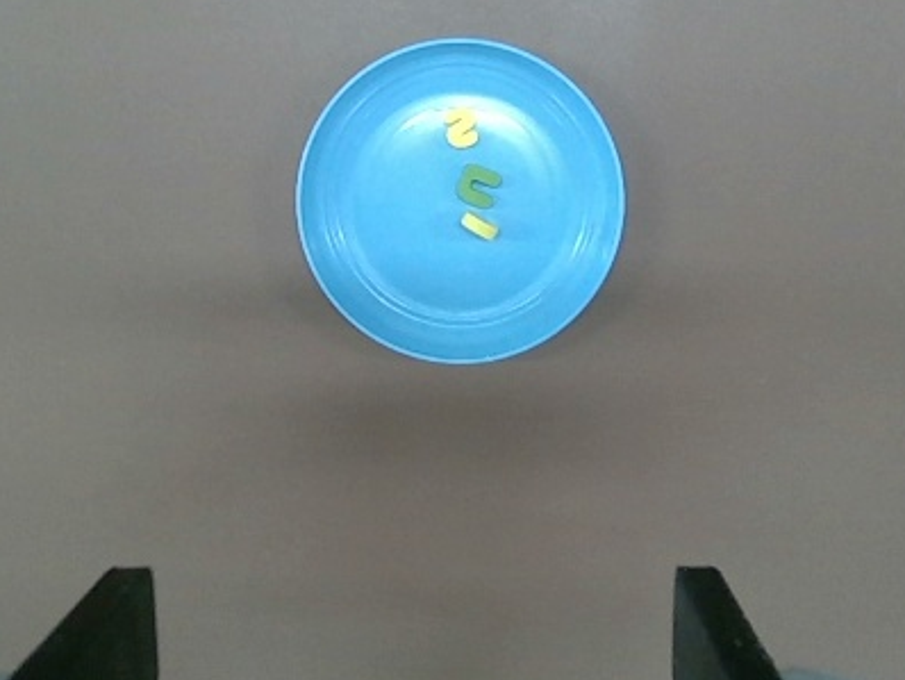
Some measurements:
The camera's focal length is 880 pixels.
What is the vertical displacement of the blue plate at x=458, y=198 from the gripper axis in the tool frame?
You need 6.2 cm up.
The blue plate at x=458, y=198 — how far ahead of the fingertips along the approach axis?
Something like 38.9 cm.
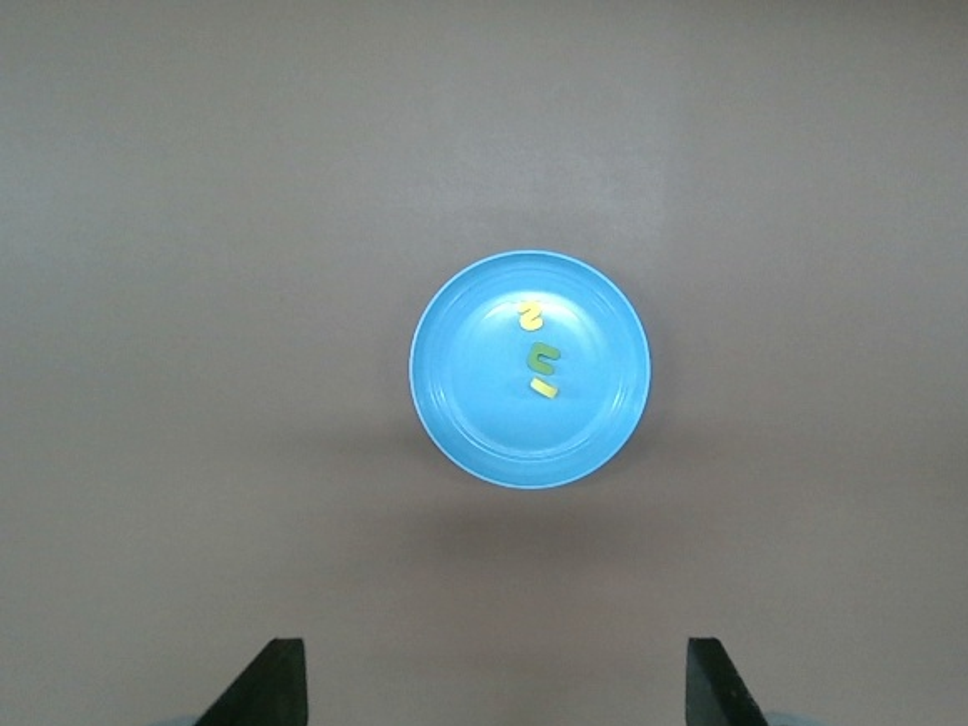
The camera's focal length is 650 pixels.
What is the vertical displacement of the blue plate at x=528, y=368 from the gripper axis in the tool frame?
You need 6.2 cm up.
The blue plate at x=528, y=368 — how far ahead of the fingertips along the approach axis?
Something like 38.9 cm.
